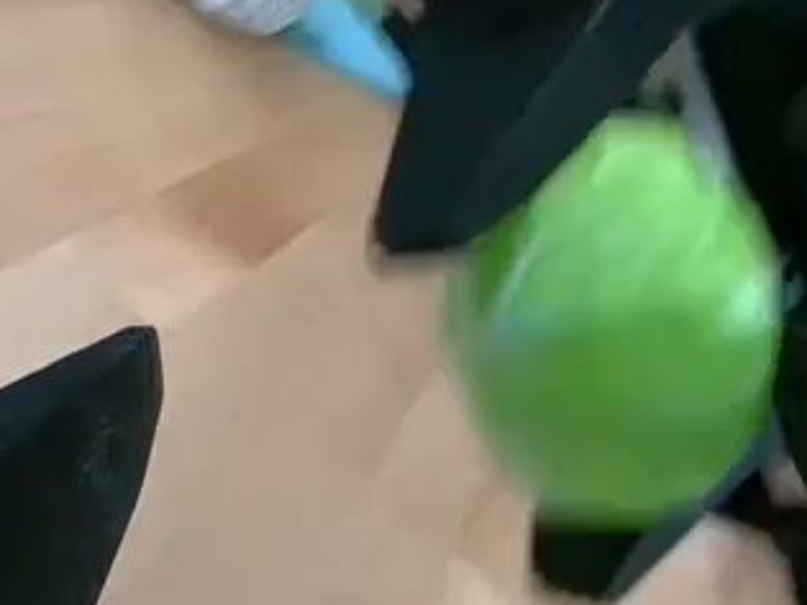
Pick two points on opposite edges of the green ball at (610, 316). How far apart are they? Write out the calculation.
True size ≈ 4.0 cm
Endpoints: (512, 212), (742, 457)
Size in the image = √((742 - 512)² + (457 - 212)²) = 336 px
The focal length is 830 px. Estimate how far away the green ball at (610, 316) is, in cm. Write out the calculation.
Distance = focal length × true size / size in the image = 830 × 4.0 / 336 = 9.9 cm
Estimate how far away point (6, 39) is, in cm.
31.8
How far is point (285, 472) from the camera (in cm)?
29.5
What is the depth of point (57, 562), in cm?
7.8
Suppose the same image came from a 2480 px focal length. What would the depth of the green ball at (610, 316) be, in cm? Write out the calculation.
Distance = focal length × true size / size in the image = 2480 × 4.0 / 336 = 29.5 cm
